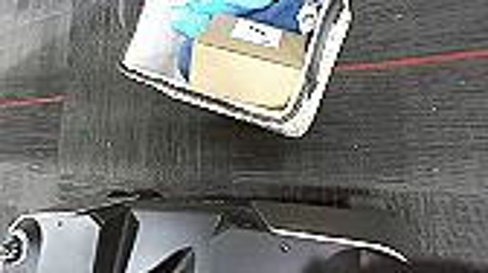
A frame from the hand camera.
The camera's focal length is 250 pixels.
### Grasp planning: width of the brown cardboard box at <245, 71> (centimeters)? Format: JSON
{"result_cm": 15.9}

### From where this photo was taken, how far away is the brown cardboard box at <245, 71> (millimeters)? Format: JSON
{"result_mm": 382}

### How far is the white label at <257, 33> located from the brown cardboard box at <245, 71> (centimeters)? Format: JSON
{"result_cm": 8.9}

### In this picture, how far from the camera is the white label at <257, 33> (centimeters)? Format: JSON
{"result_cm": 42.4}

